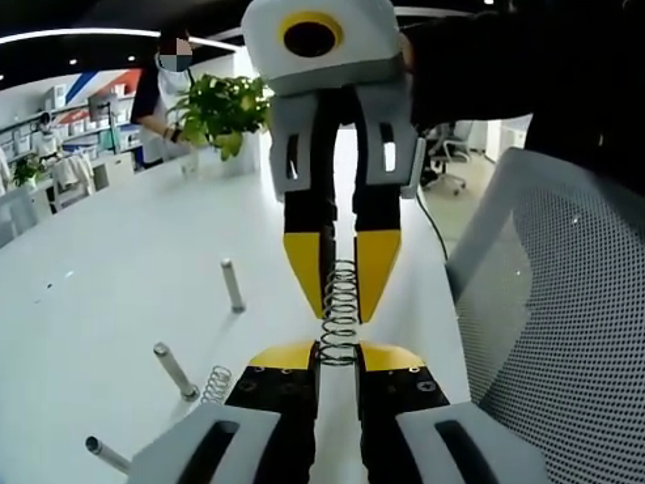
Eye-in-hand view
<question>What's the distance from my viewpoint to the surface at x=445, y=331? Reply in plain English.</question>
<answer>The distance between the lens and the surface at x=445, y=331 is 229 millimeters.</answer>
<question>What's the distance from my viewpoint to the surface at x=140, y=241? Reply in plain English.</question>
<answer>The distance between the lens and the surface at x=140, y=241 is 431 millimeters.</answer>
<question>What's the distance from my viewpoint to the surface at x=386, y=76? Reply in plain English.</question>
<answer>The distance between the lens and the surface at x=386, y=76 is 129 millimeters.</answer>
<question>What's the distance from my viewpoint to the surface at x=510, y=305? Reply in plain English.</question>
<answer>The distance between the lens and the surface at x=510, y=305 is 205 millimeters.</answer>
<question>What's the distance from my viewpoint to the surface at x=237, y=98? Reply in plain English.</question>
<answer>The distance between the lens and the surface at x=237, y=98 is 645 millimeters.</answer>
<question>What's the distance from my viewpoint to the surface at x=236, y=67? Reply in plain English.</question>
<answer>The distance between the lens and the surface at x=236, y=67 is 3868 millimeters.</answer>
